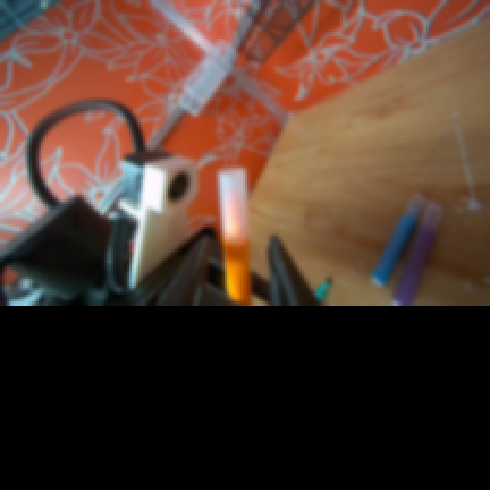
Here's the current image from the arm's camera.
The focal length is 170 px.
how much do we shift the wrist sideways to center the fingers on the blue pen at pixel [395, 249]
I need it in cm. In the left-right direction, the blue pen at pixel [395, 249] is displaced from the claw by 21.3 centimetres right.
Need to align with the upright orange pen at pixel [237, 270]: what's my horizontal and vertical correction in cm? For the TCP to aim directly at the upright orange pen at pixel [237, 270], the required in-plane correction is 0.0 centimetres right and 1.6 centimetres down.
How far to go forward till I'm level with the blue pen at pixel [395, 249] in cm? Projected onto the approach axis, the distance from the fingertips to the blue pen at pixel [395, 249] comes to 8.6 centimetres.
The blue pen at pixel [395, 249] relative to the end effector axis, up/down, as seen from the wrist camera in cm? In the tool frame, the up-or-down offset from the tool line to the blue pen at pixel [395, 249] is 13.1 centimetres down.
